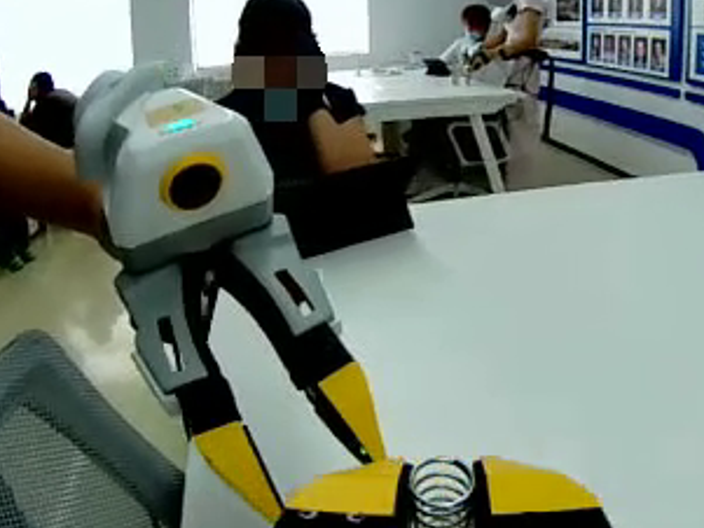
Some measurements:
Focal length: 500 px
[request] The spot at pixel (314, 255) and the spot at pixel (352, 33): which is further from the camera?
[reply] spot at pixel (352, 33)
[request] The spot at pixel (122, 309) and the spot at pixel (94, 199): which is further from the camera?
[reply] spot at pixel (122, 309)
[request] The spot at pixel (337, 127) and the spot at pixel (688, 417): which is further from the camera?
[reply] spot at pixel (337, 127)
[request] distance from camera to the spot at pixel (309, 505)? Report lengths in millimeters. Just the number.
[reply] 85
[request] How far would I have to move to get from the spot at pixel (337, 127) to the spot at pixel (94, 199) in a straight line? Report lengths in millimeters. Just the number.
[reply] 826
